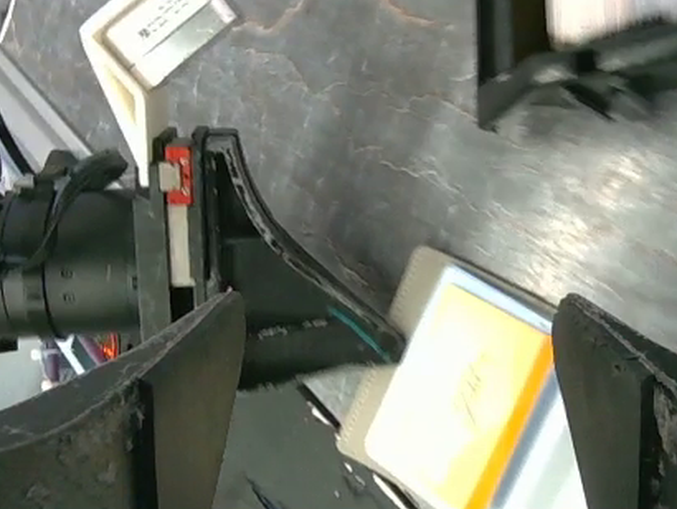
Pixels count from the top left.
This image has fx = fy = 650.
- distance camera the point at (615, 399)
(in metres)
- approx. 0.103 m
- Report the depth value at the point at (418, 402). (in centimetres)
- approx. 28.4 cm
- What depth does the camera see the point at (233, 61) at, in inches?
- approx. 14.5 in
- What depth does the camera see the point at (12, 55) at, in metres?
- approx. 0.517 m
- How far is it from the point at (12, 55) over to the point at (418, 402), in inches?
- approx. 16.9 in
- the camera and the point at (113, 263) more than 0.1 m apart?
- yes
